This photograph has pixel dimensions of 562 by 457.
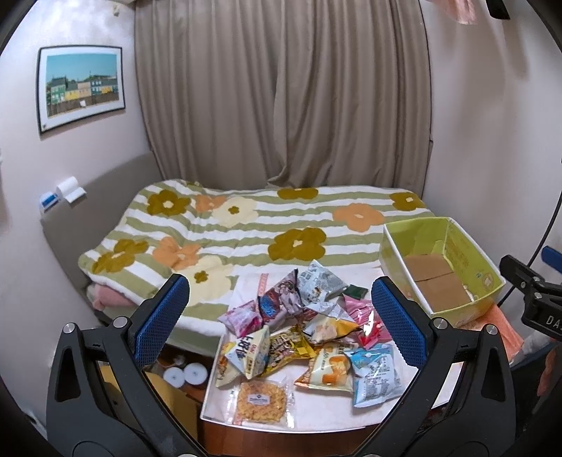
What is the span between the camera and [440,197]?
1260 millimetres

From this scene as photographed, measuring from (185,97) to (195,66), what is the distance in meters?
0.265

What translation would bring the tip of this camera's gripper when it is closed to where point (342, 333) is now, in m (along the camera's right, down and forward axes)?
(0.115, 0.179, 0.211)

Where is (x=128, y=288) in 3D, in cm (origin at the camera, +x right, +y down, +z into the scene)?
(-64.1, 30.3, 71.4)

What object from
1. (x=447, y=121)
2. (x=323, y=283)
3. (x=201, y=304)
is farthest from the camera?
(x=447, y=121)

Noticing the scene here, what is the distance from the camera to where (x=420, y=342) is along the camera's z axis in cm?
6.4

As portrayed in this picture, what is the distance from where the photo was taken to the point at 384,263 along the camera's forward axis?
0.578 meters

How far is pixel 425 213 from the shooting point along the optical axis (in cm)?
114.5

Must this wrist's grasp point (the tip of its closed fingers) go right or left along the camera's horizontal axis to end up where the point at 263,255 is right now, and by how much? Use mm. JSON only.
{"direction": "left", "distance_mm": 76}

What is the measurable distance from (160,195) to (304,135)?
44.40 inches

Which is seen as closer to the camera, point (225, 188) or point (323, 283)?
point (323, 283)

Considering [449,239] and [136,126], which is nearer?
[449,239]

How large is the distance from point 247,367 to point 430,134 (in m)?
1.815

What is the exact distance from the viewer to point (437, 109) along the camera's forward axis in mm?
1116

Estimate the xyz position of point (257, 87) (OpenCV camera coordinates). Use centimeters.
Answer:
(-15.4, -91.0, 131.3)

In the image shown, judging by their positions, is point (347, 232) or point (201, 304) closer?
point (201, 304)

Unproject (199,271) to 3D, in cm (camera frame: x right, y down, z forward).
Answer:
(-36.7, 25.2, 91.5)

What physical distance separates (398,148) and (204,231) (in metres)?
1.548

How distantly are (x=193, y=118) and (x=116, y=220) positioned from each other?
3.132ft

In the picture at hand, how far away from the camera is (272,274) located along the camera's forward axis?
64.5cm

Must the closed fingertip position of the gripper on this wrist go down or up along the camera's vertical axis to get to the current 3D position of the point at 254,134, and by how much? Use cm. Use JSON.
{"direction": "up", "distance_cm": 62.0}

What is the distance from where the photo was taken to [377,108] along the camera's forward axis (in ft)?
4.353

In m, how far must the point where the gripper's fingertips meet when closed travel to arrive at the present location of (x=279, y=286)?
0.379

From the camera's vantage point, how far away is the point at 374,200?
1.359 m

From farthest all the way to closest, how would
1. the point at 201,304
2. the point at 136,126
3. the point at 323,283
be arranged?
the point at 136,126
the point at 201,304
the point at 323,283

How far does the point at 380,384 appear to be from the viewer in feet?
0.874

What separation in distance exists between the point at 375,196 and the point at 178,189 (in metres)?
1.449
